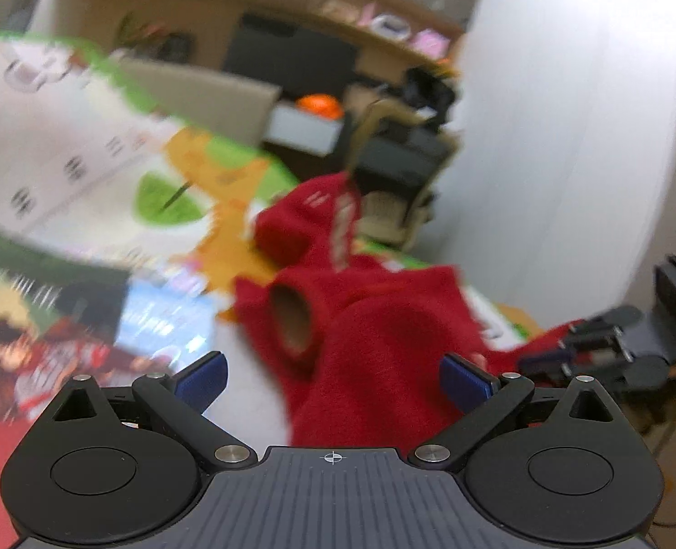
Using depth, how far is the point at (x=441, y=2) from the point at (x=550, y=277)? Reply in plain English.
approx 177.2 centimetres
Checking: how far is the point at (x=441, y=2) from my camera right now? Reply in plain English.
The depth is 152.3 centimetres.
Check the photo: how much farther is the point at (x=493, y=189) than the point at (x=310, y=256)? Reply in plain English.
Roughly 90.9 centimetres.
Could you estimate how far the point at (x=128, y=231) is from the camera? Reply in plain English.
I'd say 38.2 centimetres.
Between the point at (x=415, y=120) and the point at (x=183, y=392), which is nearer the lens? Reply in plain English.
The point at (x=183, y=392).
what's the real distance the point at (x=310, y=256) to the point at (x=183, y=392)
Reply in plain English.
roughly 29.2 centimetres
